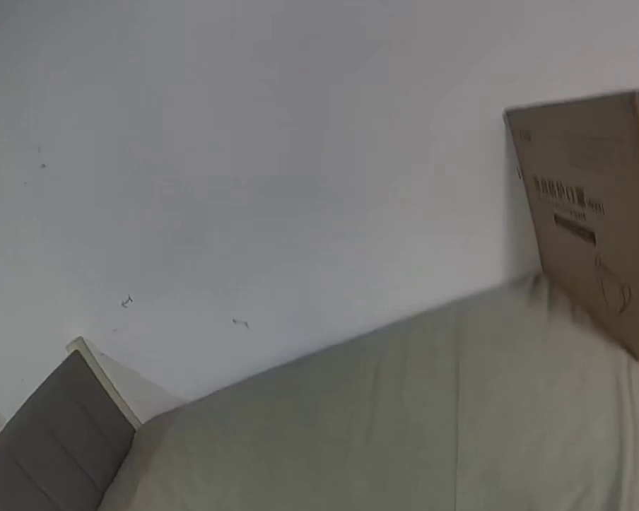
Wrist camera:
- camera depth of pixel column 413, row 161: 42.6 in
- pixel column 391, row 247 depth: 45.2 in
- pixel column 186, row 116 depth value: 43.9 in
- measured depth of pixel column 509, row 152: 40.9 in
- pixel column 616, row 131 camera depth: 19.4 in
- pixel column 430, row 487 depth: 20.9 in
